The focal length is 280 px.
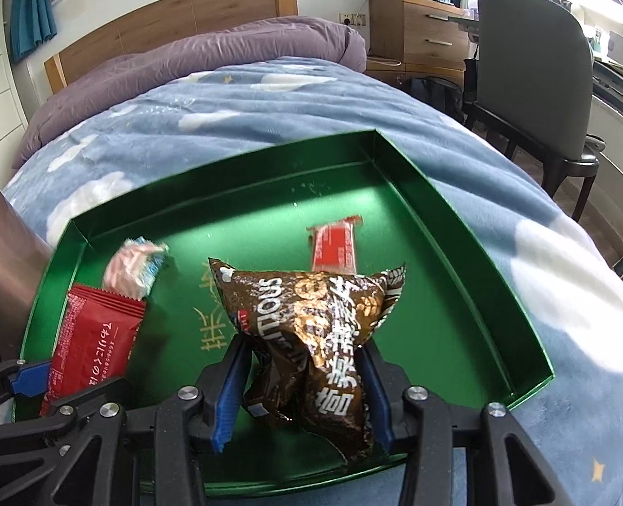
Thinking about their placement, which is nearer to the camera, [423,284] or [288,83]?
[423,284]

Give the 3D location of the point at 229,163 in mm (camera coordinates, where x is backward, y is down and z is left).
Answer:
(-209, -72, 65)

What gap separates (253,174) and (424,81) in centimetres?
134.4

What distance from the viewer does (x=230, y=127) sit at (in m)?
0.317

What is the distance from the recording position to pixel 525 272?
14.3 centimetres

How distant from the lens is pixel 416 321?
136mm

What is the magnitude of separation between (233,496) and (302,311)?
76 mm

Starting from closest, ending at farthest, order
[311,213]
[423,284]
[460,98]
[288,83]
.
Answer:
[423,284], [311,213], [288,83], [460,98]

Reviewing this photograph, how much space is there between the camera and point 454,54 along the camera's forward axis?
1.125 m

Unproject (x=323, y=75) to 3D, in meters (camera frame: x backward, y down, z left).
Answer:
(-0.550, -0.415, -0.032)

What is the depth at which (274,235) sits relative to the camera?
0.187 m

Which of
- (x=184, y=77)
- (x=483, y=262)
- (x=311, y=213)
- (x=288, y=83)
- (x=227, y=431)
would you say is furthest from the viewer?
(x=184, y=77)

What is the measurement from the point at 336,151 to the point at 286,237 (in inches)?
3.66

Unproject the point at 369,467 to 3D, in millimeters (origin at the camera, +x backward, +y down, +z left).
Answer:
(-70, 70, -20)

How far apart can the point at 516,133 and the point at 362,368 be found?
85.9cm

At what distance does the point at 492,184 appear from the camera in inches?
8.10

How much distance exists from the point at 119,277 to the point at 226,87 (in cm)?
55.0

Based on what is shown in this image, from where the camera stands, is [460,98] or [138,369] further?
[460,98]

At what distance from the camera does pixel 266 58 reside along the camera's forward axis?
793 millimetres

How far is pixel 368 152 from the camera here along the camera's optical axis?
0.746 ft

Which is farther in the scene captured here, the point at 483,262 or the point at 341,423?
the point at 483,262

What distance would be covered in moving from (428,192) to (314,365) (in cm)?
13.5

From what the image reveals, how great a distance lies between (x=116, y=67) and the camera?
2.750 feet
